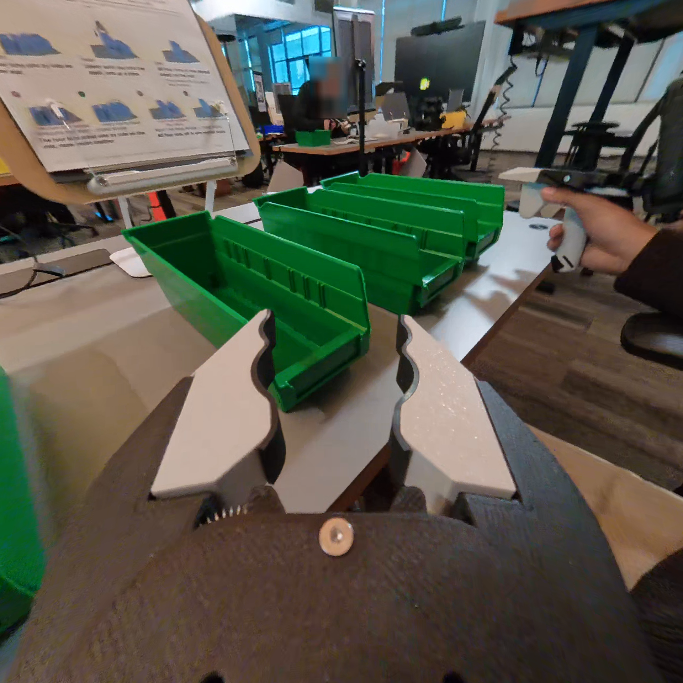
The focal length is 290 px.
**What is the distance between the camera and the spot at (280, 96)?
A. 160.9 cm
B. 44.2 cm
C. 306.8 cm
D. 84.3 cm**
C. 306.8 cm

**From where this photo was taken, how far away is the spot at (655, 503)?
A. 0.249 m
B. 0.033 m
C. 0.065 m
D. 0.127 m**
A. 0.249 m

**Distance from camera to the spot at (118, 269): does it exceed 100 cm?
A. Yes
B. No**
B. No

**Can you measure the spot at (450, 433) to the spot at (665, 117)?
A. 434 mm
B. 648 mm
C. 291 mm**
A. 434 mm

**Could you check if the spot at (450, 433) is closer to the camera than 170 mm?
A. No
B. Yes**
B. Yes

